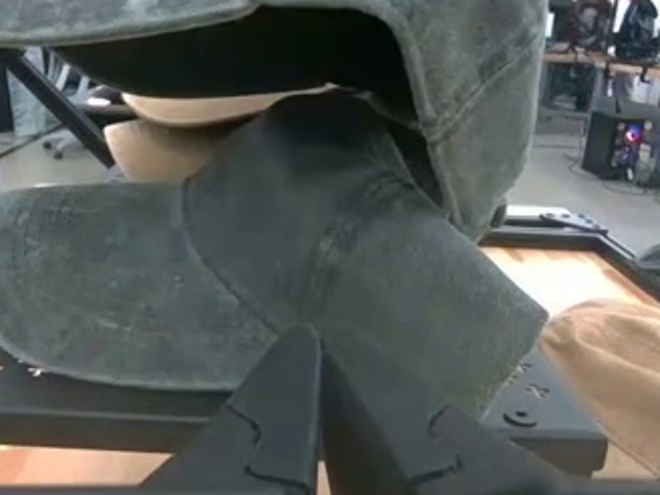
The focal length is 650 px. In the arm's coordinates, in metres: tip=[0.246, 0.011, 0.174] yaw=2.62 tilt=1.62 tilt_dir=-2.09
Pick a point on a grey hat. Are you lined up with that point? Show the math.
Grey hat: at (141, 282)
Spot straight below the gripper: below the picture
Error right in the picture ≈ -0.048 m
Error up in the picture ≈ 0.100 m
Picture right, in the arm's axes = (cos(yaw), sin(yaw)) = (cos(2.62), sin(2.62)) = (-0.867, 0.498)
Picture up, in the arm's axes = (-sin(yaw), cos(yaw)) = (-0.498, -0.867)
Move = error right * picture right + error up * picture up = -0.048 * (-0.867, 0.498) + 0.100 * (-0.498, -0.867) = (-0.008, -0.111) m
New position = tip + move = (0.246, 0.011) + (-0.008, -0.111) = (0.238, -0.100) m
Distance to move = sqrt((-0.008)^2 + (-0.111)^2) = 0.111 m
Lined up (within 0.02 m)? 0.111 >= 0.02, so no
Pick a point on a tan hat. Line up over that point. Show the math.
Tan hat: at (624, 353)
Spot straight below the gripper: below the picture
Error right in the picture ≈ 0.216 m
Error up in the picture ≈ 0.256 m
Picture right, in the arm's axes = (cos(yaw), sin(yaw)) = (cos(2.62), sin(2.62)) = (-0.867, 0.498)
Picture up, in the arm's axes = (-sin(yaw), cos(yaw)) = (-0.498, -0.867)
Move = error right * picture right + error up * picture up = 0.216 * (-0.867, 0.498) + 0.256 * (-0.498, -0.867) = (-0.315, -0.114) m
New position = tip + move = (0.246, 0.011) + (-0.315, -0.114) = (-0.069, -0.103) m
Distance to move = sqrt((-0.315)^2 + (-0.114)^2) = 0.335 m
Lined up already (within 0.02 m)? 0.335 >= 0.02, so no
